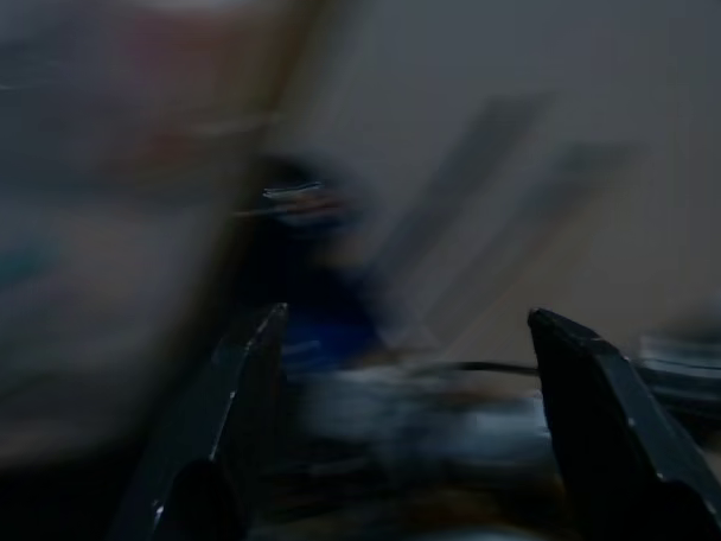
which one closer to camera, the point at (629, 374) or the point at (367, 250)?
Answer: point at (629, 374)
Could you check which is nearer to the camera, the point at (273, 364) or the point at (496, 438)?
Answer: point at (273, 364)
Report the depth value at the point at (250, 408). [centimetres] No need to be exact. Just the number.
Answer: 8
